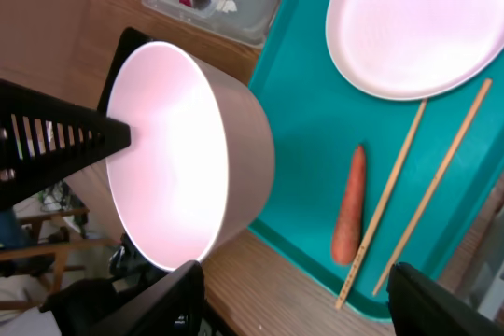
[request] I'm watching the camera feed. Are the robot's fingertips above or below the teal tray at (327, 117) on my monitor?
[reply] below
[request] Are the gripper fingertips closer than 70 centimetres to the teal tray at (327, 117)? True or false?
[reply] true
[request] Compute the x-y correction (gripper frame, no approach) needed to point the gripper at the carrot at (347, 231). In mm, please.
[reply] right 53 millimetres and down 121 millimetres
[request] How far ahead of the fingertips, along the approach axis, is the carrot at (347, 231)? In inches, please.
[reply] 7.4 inches
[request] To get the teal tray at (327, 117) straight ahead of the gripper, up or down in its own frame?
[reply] down
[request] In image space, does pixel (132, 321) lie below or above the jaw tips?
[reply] below
